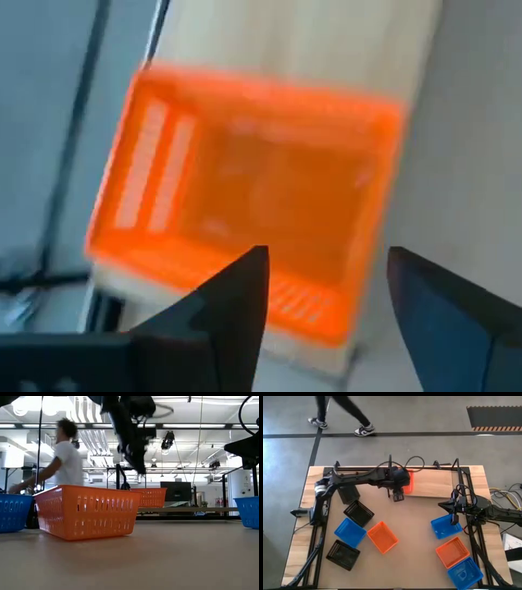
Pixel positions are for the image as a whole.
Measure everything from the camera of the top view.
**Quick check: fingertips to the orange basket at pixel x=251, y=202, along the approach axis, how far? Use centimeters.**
The approach-axis offset between the TCP and the orange basket at pixel x=251, y=202 is 13.1 centimeters.

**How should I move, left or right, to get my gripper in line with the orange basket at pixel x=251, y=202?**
The orange basket at pixel x=251, y=202 lies to the gripper's left.

